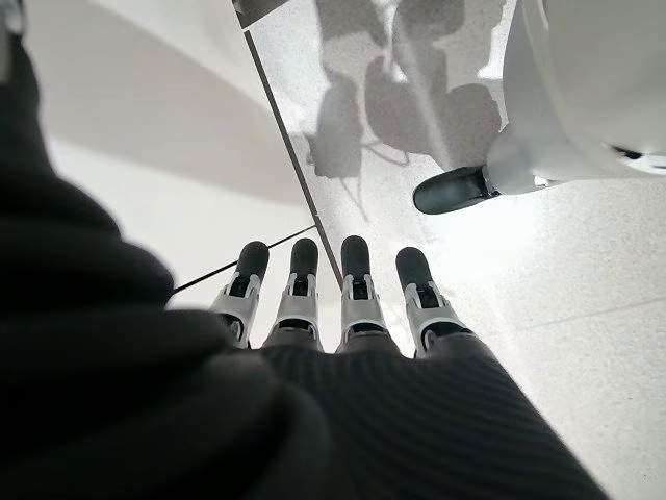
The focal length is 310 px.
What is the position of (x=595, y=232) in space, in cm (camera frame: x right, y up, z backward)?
(46.5, 3.2, -48.9)

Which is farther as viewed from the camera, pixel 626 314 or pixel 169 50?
pixel 626 314

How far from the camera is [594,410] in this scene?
0.53 metres

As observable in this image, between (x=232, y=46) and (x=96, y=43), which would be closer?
(x=96, y=43)

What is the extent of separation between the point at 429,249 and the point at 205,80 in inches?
17.33

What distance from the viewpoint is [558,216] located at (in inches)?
19.65

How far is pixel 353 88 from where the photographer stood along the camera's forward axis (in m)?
0.55

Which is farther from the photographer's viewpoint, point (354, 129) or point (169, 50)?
point (354, 129)

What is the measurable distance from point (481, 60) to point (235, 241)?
1.592ft

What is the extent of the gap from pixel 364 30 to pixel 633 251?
22.30 inches

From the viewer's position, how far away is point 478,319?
556 mm

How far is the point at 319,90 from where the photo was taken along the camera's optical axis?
566 millimetres

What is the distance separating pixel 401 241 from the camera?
57.0 cm

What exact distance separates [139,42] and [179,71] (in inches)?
1.79

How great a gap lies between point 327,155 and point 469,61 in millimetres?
269

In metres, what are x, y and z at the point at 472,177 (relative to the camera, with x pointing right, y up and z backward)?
(0.260, 0.116, -0.479)

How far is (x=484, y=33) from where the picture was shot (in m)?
0.48

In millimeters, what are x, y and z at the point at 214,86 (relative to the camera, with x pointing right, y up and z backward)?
(-112, 206, -385)

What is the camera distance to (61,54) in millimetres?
221

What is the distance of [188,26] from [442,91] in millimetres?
395

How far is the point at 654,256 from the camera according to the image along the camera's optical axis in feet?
1.55
